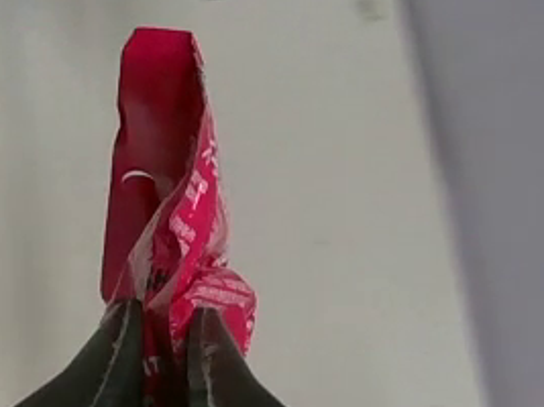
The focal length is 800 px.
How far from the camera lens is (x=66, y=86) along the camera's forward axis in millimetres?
574

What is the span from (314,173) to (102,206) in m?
0.222

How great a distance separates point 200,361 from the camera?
0.369ft

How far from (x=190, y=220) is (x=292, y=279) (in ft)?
1.691

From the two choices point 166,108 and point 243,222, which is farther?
point 243,222

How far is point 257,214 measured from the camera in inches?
25.69

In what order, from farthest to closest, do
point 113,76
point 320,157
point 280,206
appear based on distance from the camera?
point 320,157 > point 280,206 > point 113,76

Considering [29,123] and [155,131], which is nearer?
[155,131]

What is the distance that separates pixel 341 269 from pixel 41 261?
0.277 m

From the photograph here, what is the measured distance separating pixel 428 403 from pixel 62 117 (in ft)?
1.318

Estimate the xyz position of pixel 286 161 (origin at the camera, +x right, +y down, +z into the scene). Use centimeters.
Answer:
(1.1, -3.6, 69.5)

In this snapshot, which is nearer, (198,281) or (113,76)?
(198,281)

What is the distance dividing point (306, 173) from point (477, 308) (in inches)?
8.02

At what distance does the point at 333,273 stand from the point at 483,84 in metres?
0.233

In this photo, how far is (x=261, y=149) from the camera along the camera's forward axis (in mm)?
681

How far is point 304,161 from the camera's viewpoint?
2.331ft

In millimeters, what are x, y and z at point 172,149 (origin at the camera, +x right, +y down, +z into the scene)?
(-20, -11, 162)

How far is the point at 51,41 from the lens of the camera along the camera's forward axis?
1.899 ft

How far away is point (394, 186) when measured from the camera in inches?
30.76

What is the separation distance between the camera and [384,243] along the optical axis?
0.743m

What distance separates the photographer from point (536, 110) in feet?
2.350

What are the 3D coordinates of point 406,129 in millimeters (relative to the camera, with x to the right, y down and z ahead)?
(134, -74, 823)

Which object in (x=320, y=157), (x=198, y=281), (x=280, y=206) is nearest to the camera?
(x=198, y=281)
